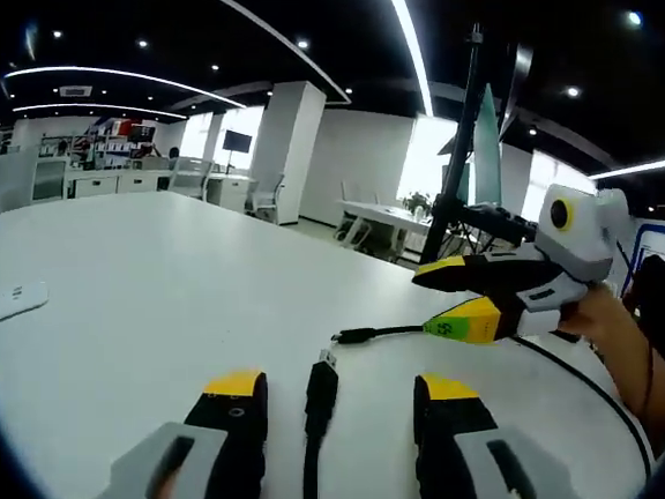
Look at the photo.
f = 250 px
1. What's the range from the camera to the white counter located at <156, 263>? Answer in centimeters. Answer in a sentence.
The white counter located at <156, 263> appears at a camera distance of 22 centimeters.
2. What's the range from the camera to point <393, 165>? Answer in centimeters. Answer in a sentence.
Point <393, 165> appears at a camera distance of 436 centimeters.
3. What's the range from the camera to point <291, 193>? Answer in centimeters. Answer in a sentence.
Point <291, 193> appears at a camera distance of 414 centimeters.
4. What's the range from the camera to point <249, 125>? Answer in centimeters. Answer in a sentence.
Point <249, 125> appears at a camera distance of 508 centimeters.
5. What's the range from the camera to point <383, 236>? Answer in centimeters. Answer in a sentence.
Point <383, 236> appears at a camera distance of 243 centimeters.
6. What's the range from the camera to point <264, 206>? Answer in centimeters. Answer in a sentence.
Point <264, 206> appears at a camera distance of 310 centimeters.
